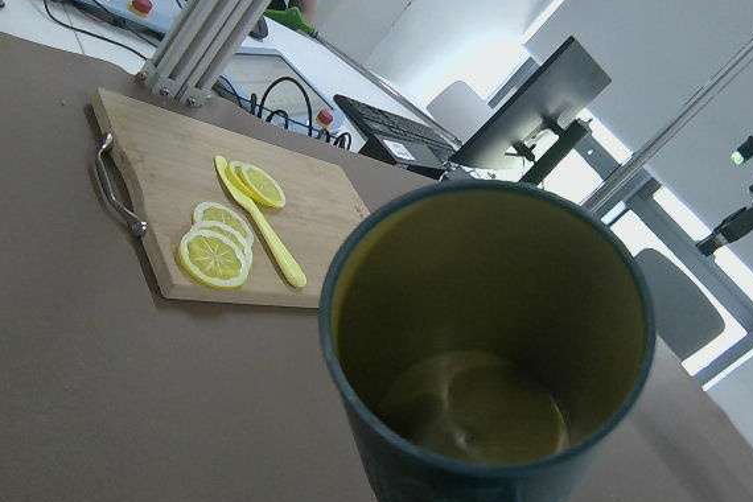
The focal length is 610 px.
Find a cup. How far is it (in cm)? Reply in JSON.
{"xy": [489, 326], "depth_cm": 20.5}
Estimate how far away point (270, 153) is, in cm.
71.2
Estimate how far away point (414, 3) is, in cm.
252.1
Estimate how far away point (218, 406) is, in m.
0.419
